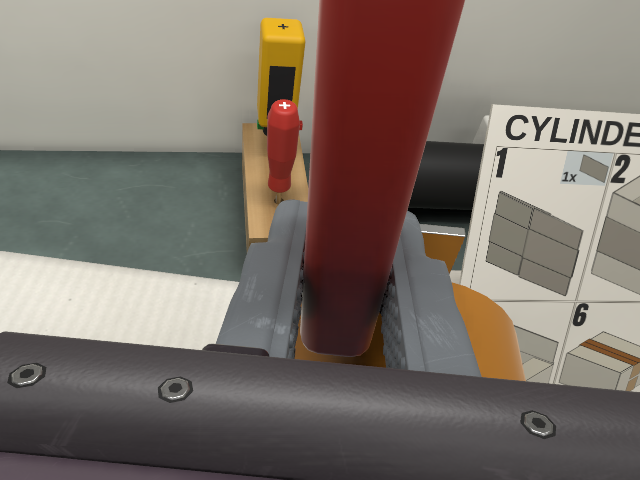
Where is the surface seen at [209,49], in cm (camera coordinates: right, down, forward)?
(-12.8, -22.1, 58.4)

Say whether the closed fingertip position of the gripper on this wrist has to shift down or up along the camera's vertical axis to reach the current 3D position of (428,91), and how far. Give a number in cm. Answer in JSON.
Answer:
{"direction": "up", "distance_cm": 2.2}

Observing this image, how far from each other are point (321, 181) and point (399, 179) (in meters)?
0.015

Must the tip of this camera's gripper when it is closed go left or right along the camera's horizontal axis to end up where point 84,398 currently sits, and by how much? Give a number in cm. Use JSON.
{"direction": "left", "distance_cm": 3.9}

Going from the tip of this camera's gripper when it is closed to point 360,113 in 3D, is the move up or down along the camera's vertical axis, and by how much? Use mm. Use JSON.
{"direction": "up", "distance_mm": 19}

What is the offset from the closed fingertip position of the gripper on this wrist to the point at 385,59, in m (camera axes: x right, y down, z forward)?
(0.002, -0.025, -0.086)

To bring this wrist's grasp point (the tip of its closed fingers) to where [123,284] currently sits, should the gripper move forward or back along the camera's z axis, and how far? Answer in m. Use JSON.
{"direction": "forward", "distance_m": 0.137}

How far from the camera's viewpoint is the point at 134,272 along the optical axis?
0.308 metres

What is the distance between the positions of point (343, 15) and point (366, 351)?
116 mm

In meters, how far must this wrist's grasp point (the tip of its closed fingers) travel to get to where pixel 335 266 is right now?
0.046

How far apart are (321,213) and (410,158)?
0.90 inches

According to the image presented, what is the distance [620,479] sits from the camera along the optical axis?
6.3cm

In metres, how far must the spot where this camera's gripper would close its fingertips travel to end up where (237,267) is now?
0.428

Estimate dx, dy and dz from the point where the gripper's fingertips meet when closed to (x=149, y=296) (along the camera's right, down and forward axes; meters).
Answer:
(-0.109, 0.036, 0.134)

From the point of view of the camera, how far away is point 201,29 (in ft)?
1.854

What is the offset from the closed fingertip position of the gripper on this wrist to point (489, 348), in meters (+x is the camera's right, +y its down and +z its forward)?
(0.051, 0.040, 0.011)

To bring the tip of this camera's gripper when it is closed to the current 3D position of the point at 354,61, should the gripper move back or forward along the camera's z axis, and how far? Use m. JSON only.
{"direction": "back", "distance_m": 0.085}

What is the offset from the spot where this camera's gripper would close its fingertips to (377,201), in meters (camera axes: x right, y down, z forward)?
(0.004, -0.005, -0.062)

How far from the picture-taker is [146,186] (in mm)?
642

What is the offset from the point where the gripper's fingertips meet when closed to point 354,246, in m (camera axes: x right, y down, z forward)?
(0.000, 0.004, -0.051)
